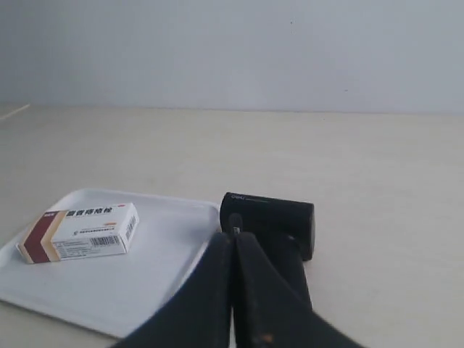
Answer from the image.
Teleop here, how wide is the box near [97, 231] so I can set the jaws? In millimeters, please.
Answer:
63 millimeters.
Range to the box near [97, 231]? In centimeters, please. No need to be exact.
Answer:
42 centimeters.
